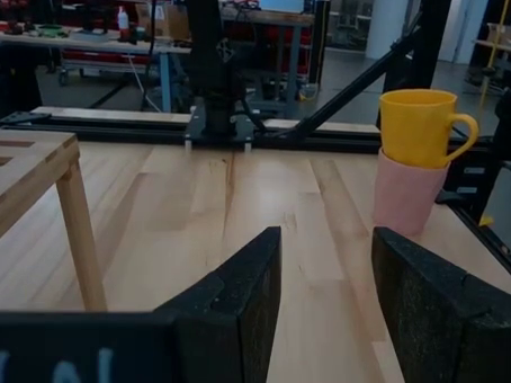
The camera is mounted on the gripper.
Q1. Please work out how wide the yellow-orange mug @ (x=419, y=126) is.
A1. about 4.3 inches

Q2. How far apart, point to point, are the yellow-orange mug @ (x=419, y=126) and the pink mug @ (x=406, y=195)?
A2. about 3.4 inches

